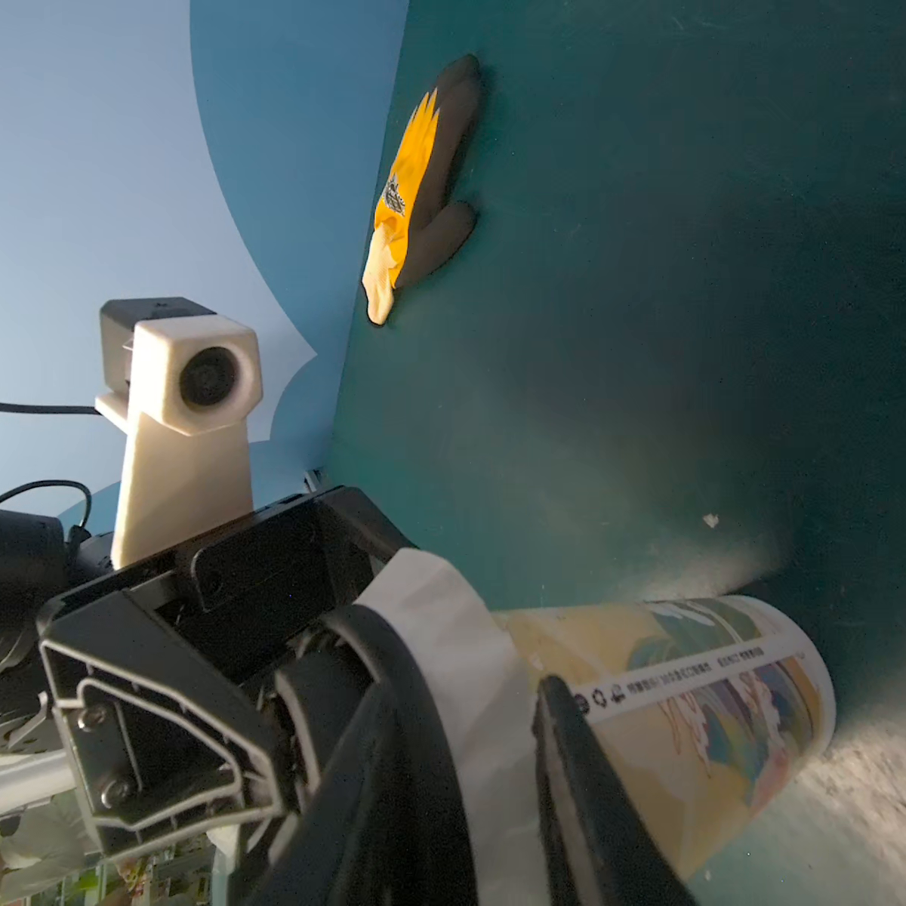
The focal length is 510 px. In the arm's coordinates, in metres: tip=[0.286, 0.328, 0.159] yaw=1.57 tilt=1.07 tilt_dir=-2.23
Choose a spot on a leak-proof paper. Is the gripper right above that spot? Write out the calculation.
Leak-proof paper: at (452, 629)
Going straight down, the gripper lands at: (617, 692)
Offset right in the image ~ -0.009 m
Offset up in the image ~ 0.016 m
Image right, in the arm's axes = (cos(yaw), sin(yaw)) = (cos(1.57), sin(1.57)) = (0.001, 1.000)
Image up, in the arm's axes = (-sin(yaw), cos(yaw)) = (-1.000, 0.001)
Move = offset right * image right + offset up * image up = -0.009 * (0.001, 1.000) + 0.016 * (-1.000, 0.001) = (-0.016, -0.009) m
Goal = tip + move = (0.286, 0.328) + (-0.016, -0.009) = (0.270, 0.319) m
Distance to move = sqrt((-0.016)**2 + (-0.009)**2) = 0.018 m
Lined up (within 0.02 m)? 0.018 < 0.02, so yes
